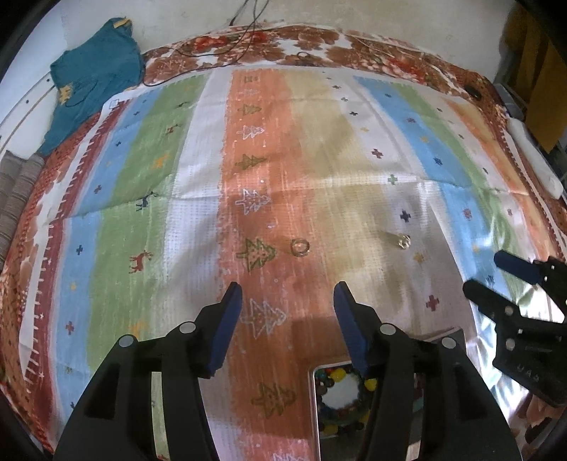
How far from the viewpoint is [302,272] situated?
22.2 cm

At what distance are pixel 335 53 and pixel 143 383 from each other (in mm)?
807

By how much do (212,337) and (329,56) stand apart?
0.746 metres

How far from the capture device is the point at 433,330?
18.9 cm

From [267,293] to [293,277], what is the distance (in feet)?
0.103

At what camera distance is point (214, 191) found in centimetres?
25.9

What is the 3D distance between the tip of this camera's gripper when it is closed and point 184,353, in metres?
0.077

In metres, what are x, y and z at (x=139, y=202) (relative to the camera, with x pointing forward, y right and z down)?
(0.243, -0.199, -0.042)

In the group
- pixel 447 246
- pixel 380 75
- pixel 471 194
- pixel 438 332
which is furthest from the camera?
pixel 380 75

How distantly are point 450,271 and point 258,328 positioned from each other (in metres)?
0.241

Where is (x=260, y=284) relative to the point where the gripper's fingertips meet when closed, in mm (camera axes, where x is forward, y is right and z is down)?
(81, -26, 15)

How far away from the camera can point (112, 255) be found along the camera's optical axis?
0.210 meters

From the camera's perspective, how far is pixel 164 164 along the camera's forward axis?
0.276m

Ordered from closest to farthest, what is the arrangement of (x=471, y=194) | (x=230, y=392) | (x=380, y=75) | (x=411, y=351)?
(x=411, y=351) → (x=230, y=392) → (x=471, y=194) → (x=380, y=75)

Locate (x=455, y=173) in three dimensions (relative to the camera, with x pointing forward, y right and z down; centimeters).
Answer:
(30.8, 31.7, -11.4)

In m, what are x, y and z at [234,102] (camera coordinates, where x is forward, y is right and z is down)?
(0.351, -0.100, -0.248)

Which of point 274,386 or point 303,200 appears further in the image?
point 303,200

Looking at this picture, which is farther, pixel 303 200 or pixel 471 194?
pixel 471 194

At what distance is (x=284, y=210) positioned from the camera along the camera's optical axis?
0.836ft

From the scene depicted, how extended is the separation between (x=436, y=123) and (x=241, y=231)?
1.686 ft

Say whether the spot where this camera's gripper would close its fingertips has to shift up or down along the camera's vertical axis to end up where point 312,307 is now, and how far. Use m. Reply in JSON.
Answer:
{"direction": "down", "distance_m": 0.037}

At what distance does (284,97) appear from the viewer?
367 millimetres

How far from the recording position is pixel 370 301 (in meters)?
0.209

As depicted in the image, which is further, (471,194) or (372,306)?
(471,194)

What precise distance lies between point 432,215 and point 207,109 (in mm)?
418

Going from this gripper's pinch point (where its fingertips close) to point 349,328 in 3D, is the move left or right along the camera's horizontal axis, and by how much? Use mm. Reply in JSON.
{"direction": "right", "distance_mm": 28}

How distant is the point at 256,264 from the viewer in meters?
0.222
